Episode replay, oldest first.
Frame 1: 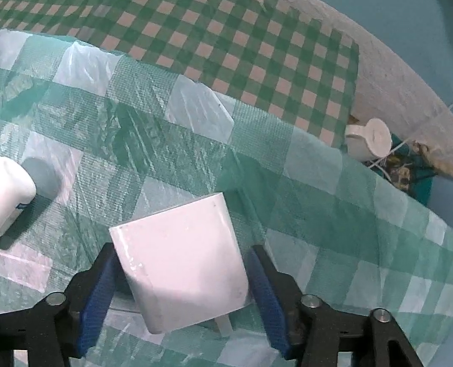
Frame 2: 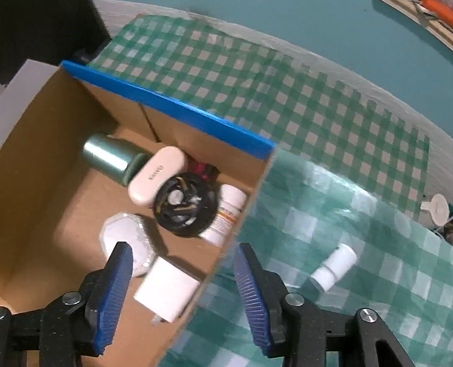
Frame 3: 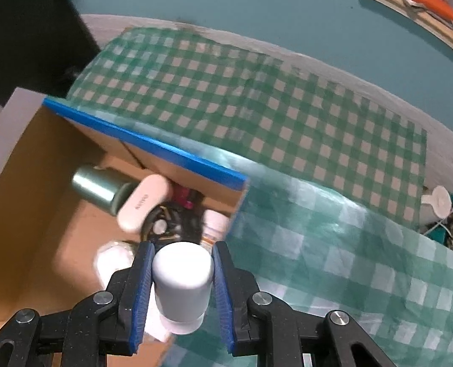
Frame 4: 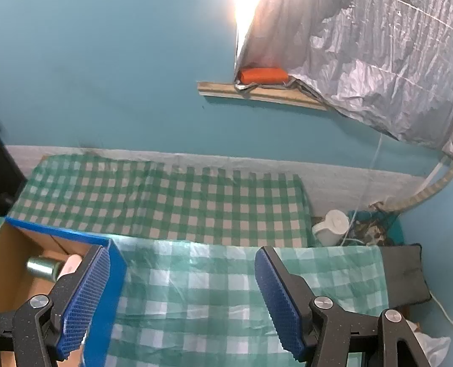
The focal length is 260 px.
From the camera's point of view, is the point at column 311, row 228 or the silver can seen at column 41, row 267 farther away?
point at column 311, row 228
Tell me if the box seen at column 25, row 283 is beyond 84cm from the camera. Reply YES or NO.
NO
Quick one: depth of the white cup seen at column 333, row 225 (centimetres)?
105.8
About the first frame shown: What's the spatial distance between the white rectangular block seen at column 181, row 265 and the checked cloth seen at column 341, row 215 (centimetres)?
9.8
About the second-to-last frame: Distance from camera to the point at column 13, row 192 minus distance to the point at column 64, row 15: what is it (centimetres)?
-54.4
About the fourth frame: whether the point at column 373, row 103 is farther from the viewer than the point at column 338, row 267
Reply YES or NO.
YES
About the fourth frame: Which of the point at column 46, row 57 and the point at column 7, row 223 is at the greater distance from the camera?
point at column 46, row 57
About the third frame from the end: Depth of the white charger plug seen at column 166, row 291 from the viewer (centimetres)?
22.7
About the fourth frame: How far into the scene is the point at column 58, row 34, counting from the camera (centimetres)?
58.9
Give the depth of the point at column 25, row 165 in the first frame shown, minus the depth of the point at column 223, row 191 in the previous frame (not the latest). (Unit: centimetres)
-12.7
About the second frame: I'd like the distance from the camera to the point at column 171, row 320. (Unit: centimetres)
21.9
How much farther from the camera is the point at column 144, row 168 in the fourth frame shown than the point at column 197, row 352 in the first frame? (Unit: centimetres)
86.8
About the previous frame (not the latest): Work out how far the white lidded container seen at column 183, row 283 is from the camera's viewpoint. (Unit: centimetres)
9.9
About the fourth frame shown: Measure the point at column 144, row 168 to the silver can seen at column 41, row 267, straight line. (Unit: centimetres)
66.4
